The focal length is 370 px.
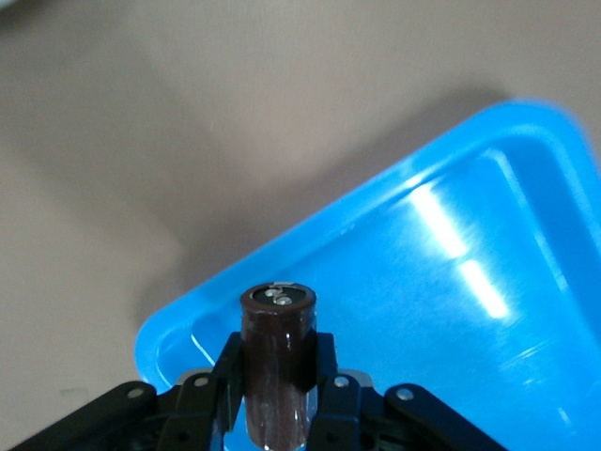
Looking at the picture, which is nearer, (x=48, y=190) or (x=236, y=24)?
(x=236, y=24)

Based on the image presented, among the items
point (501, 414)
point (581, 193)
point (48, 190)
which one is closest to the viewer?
point (581, 193)

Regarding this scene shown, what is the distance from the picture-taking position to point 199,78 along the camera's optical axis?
189 mm

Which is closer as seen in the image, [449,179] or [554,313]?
[449,179]

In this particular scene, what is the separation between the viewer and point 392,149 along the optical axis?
0.20 meters

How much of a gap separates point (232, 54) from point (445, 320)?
19.4 centimetres

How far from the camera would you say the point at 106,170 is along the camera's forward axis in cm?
20.5

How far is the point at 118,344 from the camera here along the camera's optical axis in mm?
239

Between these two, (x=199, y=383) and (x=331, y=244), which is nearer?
(x=199, y=383)

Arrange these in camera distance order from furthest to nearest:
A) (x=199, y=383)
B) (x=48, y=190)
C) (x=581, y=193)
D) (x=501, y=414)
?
1. (x=501, y=414)
2. (x=48, y=190)
3. (x=581, y=193)
4. (x=199, y=383)

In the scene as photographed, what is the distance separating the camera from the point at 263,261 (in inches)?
7.25

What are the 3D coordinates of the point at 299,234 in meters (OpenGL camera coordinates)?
(-0.002, -0.002, -0.178)

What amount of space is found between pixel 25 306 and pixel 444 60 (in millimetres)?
289

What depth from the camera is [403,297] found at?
0.711 ft

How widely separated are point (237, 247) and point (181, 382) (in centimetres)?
10.0

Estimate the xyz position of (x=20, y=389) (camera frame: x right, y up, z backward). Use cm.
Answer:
(-19.8, -11.1, -25.2)

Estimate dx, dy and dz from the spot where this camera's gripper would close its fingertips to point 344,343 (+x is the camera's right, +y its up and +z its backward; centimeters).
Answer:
(3.6, -0.9, -6.3)

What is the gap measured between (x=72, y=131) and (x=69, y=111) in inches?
0.41

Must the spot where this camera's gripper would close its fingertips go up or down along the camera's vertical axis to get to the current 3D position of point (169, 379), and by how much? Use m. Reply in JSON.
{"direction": "down", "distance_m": 0.026}

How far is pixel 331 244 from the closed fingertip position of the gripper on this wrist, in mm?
73

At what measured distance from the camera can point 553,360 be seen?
228 mm

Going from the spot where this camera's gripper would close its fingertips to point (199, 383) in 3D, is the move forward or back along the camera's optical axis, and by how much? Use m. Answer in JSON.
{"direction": "back", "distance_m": 0.048}

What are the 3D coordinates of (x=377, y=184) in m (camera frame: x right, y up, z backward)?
(0.034, 0.021, -0.168)

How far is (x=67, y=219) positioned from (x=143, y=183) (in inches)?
2.10

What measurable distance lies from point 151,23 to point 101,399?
0.567 ft

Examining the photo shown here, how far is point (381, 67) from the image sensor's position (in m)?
0.19

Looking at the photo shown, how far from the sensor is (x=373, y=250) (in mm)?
209
